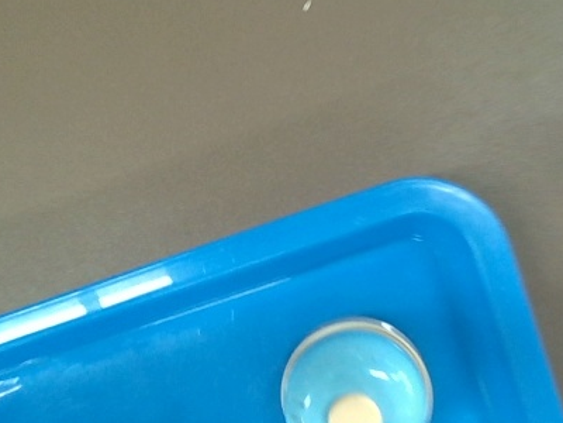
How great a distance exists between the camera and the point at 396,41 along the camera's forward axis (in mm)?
243

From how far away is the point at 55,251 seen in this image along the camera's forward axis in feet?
0.876

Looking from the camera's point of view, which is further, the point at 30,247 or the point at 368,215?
the point at 30,247

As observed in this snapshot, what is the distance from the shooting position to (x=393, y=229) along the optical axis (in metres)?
0.220

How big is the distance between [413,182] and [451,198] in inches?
0.63

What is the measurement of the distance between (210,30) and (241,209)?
0.268 ft

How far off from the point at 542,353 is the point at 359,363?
72mm

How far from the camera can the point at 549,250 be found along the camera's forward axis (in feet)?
0.749

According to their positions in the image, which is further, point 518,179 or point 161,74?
point 161,74

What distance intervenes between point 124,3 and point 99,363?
166 millimetres

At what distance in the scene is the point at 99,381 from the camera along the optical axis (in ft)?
0.848

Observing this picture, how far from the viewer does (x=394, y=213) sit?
0.690 feet

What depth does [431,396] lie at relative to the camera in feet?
0.720

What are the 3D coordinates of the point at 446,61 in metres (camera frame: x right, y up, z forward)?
(0.073, 0.066, 0.239)

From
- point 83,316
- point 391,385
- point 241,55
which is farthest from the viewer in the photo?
point 241,55

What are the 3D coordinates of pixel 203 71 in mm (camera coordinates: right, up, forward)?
(-35, 63, 257)

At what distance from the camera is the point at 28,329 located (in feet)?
0.757
